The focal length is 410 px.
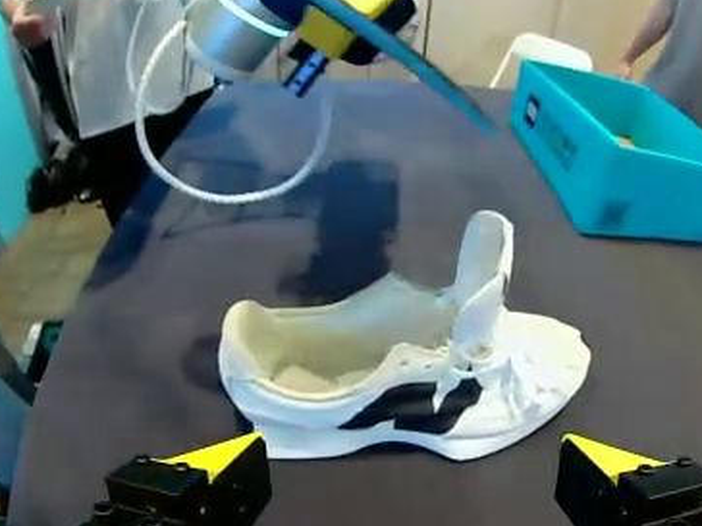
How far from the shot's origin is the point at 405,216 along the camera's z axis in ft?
1.657

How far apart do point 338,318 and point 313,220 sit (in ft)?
0.797

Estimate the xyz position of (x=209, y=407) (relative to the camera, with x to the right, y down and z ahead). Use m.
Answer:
(-0.126, 0.121, 0.321)

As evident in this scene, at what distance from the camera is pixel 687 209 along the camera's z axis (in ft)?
1.412

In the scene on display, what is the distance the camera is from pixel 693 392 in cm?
29.5

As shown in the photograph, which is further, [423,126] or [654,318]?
[423,126]

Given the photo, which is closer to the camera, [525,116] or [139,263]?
[139,263]

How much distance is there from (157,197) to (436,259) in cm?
42.1

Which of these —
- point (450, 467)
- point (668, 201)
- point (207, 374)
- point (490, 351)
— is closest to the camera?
point (490, 351)

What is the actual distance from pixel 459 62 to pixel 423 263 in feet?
5.899

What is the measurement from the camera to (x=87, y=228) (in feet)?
5.930

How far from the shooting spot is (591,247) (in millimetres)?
461

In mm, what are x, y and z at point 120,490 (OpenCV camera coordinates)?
(-54, 48, 69)

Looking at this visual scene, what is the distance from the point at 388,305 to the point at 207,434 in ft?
0.617

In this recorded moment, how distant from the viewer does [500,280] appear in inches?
7.64

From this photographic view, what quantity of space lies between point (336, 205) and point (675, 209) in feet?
1.564

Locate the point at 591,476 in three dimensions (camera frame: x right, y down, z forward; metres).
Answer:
(0.060, 0.055, 0.080)

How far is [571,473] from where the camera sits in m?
0.093

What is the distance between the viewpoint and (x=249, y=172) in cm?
59.8

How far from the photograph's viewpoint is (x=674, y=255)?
1.475ft

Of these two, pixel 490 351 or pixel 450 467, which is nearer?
pixel 490 351

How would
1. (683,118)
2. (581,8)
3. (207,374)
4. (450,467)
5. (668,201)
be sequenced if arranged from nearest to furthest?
1. (450,467)
2. (207,374)
3. (668,201)
4. (683,118)
5. (581,8)

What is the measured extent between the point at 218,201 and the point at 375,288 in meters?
0.315
